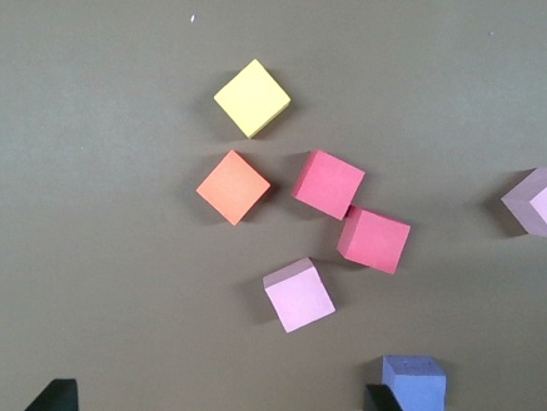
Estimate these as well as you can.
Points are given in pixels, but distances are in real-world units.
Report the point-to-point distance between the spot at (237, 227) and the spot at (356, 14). Roughly 0.30 metres.
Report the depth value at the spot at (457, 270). 0.63 metres or so.
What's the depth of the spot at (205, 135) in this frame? It's about 0.60 metres away.
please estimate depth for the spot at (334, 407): It's roughly 0.64 metres from the lens.
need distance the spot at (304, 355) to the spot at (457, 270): It comes to 0.23 metres.
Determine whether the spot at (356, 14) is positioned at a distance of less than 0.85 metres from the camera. yes
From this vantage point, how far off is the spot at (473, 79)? 0.61 metres, roughly.
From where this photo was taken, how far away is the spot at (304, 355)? Looks like 0.63 metres.
